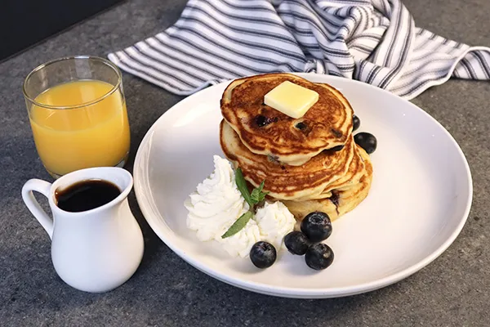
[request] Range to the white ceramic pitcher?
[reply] 22.7 inches
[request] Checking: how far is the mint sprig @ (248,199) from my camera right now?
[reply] 24.3 inches
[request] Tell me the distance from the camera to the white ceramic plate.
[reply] 24.8 inches
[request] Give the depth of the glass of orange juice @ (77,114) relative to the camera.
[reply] 25.9 inches
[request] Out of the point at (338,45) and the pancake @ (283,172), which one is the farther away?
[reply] the point at (338,45)
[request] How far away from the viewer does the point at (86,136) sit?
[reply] 26.2 inches
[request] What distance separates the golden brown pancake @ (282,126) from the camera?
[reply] 24.6 inches
